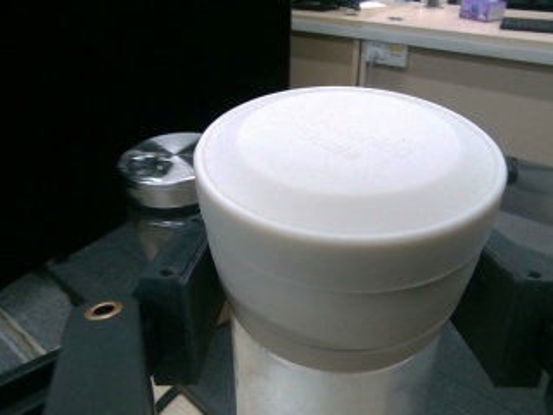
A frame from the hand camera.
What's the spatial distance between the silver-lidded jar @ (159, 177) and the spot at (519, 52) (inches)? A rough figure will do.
58 in
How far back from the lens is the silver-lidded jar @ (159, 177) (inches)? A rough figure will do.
7 in
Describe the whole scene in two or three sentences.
A silvery container with a broad, round white top stands in the foreground, with dark gripper parts on either side of it. Behind it to the left is another container with a shiny metal top, in front of a black backdrop. A pale desk with a few items on it, including a purple box, runs along the upper right, and the floor looks grey.
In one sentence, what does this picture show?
It shows a close view of a silvery container with a wide white lid between dark gripper parts, with a metal-topped container behind it and a desk in the background.
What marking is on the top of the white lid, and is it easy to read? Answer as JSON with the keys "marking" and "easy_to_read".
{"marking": "faint raised or embossed lettering", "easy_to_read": false}
